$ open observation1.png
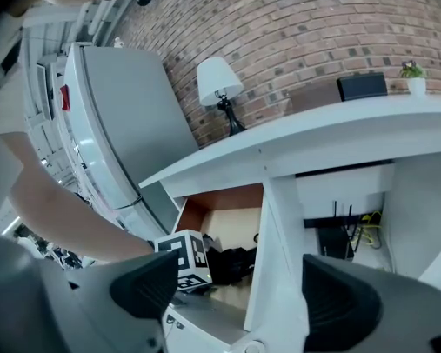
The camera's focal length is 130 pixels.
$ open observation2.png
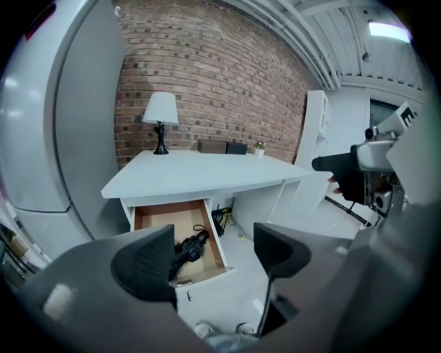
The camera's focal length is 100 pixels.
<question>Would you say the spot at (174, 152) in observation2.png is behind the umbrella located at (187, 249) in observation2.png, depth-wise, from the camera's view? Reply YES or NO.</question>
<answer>YES</answer>
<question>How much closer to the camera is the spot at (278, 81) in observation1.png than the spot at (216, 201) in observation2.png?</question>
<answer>52.0 cm</answer>
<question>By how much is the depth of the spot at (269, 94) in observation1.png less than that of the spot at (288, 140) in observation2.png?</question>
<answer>78.8 cm</answer>
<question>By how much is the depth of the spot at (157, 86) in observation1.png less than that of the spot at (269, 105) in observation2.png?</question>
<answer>30.9 cm</answer>
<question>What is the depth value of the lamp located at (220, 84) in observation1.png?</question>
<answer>Approximately 48.6 cm</answer>
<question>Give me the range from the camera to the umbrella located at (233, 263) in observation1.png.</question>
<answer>Approximately 25.8 cm</answer>
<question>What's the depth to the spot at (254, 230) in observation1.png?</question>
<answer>Approximately 33.1 cm</answer>
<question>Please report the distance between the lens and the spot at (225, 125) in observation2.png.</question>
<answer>Approximately 87.4 cm</answer>
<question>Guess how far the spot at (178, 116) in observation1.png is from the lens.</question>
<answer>Approximately 78.1 cm</answer>
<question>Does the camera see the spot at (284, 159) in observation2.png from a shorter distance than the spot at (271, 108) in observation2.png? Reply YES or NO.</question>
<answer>NO</answer>
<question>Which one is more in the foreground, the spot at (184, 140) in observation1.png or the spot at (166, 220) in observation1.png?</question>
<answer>The spot at (166, 220) in observation1.png</answer>
